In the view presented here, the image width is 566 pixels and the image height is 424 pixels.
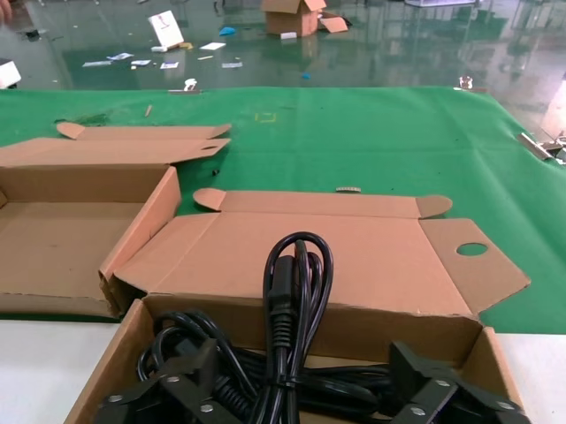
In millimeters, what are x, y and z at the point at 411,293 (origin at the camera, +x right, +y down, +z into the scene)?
(94, 59, 257)

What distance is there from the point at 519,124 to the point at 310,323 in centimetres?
57.5

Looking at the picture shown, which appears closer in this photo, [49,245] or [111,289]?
[111,289]

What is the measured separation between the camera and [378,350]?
25.9 cm

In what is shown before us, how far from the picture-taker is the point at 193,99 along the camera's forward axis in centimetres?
72.5

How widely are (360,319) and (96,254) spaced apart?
11.31 inches

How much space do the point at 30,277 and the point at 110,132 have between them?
33.7 centimetres

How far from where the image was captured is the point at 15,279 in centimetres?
34.7

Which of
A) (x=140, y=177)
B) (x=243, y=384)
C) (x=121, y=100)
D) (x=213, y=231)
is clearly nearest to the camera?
(x=243, y=384)

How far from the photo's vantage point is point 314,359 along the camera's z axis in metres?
0.272

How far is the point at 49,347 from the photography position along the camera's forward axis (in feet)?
0.947

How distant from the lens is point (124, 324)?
0.242 m

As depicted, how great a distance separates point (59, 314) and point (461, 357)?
338mm

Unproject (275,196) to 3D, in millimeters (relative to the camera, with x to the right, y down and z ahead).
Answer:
(-12, -23, 443)

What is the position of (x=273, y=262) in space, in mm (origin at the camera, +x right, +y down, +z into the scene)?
(-7, 32, 231)

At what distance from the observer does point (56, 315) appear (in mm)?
313

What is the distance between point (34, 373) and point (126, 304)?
0.082 m

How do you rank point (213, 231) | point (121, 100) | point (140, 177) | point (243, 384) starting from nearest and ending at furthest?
point (243, 384) → point (213, 231) → point (140, 177) → point (121, 100)

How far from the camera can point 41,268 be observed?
1.173ft

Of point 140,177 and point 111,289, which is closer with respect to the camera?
point 111,289

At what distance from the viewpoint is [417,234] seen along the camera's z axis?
351 millimetres

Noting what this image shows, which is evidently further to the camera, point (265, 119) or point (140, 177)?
point (265, 119)

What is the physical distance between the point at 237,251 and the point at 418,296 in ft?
0.533
